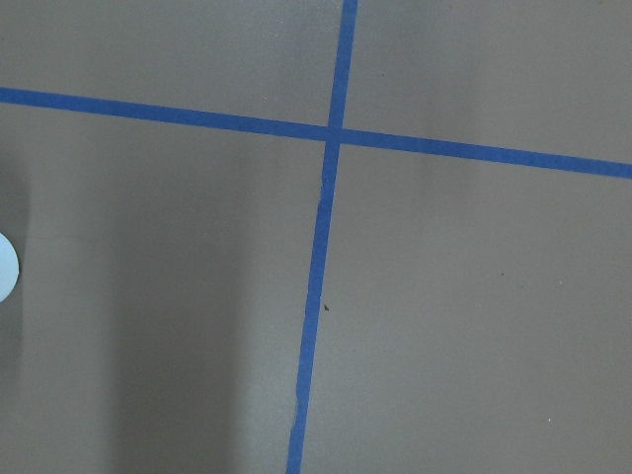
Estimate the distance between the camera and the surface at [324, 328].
about 0.321 metres
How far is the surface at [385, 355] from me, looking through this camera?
about 0.324 metres
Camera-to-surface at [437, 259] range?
about 0.321 metres
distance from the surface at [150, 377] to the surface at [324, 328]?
about 0.127 metres
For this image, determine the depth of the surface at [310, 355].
about 0.322 metres
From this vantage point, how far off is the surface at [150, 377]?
about 0.319 metres
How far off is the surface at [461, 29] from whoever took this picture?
about 0.312 metres
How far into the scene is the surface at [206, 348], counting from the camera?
about 0.319 metres
